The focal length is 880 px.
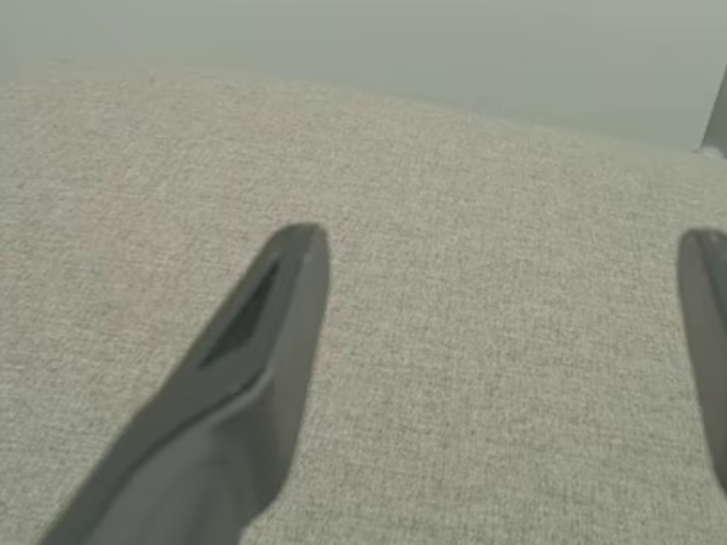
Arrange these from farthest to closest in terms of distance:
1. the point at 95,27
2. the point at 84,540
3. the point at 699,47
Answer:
1. the point at 95,27
2. the point at 699,47
3. the point at 84,540

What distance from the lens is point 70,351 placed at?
0.286 metres

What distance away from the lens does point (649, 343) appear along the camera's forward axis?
300 mm

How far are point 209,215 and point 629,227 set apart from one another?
0.175 m

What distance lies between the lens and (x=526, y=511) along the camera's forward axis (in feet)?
0.796

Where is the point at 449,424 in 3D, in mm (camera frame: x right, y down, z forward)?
(27, 46, 267)

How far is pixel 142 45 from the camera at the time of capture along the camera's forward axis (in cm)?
80.4

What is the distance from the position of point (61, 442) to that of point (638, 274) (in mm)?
212

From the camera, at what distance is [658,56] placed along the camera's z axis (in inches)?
28.13

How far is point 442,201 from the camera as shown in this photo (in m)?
0.372

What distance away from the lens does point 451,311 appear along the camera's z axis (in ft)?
1.012

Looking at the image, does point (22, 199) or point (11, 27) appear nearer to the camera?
point (22, 199)

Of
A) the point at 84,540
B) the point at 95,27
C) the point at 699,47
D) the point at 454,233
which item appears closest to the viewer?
the point at 84,540

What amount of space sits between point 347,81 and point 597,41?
0.736 feet

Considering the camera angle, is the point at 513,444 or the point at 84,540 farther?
the point at 513,444

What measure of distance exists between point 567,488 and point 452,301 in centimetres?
8.7

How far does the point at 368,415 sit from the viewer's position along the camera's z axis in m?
0.268

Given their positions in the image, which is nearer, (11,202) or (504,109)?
(11,202)

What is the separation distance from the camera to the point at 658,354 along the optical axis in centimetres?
29.6

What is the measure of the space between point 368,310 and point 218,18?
0.543 m

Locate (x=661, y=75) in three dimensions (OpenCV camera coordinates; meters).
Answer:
(0.261, -0.171, 0.725)

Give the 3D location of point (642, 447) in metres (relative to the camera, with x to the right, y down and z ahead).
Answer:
(0.086, 0.053, 0.262)

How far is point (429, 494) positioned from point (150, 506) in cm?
18.3
